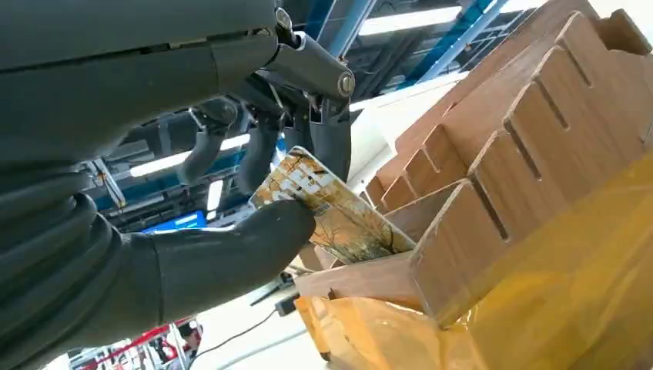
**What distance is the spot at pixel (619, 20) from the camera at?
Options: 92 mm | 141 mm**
141 mm

